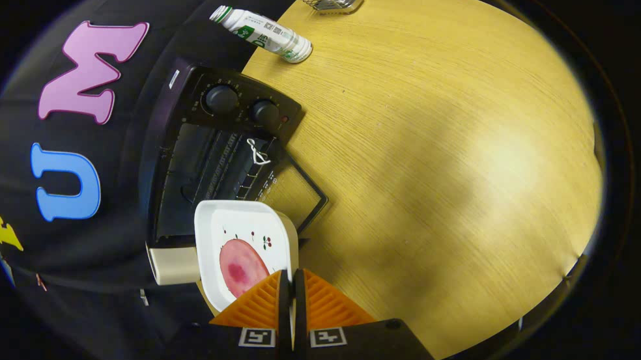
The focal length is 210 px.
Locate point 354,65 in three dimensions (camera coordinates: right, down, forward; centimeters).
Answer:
(5.5, -19.3, 27.0)

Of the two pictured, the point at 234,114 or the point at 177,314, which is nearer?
the point at 234,114

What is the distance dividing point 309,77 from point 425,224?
0.307 meters

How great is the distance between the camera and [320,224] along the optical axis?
0.299 m

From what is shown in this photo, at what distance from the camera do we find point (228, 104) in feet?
0.680

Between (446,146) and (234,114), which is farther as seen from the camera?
(234,114)

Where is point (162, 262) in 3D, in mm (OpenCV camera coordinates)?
(-413, 254, 411)

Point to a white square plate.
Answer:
(225, 229)

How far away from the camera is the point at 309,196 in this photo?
0.312 metres

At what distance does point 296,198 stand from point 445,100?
0.262 m

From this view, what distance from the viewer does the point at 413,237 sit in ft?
0.717

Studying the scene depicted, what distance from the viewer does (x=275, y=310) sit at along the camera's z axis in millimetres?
86

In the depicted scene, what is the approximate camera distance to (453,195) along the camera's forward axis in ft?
0.636

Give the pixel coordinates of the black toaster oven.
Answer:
[212,157]

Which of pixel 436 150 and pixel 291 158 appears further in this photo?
pixel 291 158

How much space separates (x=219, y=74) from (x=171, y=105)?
0.068m

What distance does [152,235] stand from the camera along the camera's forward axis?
25.5 cm

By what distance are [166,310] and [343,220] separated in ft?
3.121

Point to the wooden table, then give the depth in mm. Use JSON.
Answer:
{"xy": [447, 157], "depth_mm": 199}

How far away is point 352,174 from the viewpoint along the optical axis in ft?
0.893
